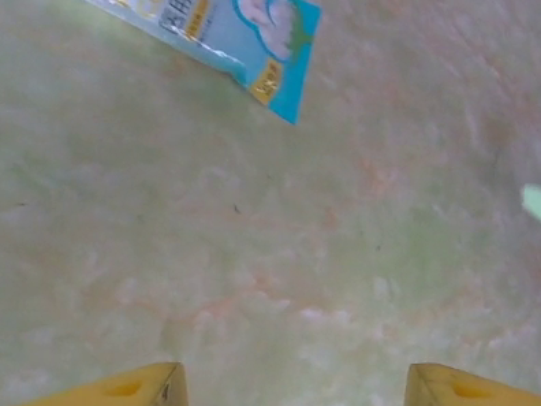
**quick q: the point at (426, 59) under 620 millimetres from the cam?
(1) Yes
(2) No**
1

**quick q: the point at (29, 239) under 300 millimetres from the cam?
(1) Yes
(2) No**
1

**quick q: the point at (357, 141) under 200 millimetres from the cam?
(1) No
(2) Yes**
1

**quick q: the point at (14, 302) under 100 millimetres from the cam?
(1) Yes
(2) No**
2

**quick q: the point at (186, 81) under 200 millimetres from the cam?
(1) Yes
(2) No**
2

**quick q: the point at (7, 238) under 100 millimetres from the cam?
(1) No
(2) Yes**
1

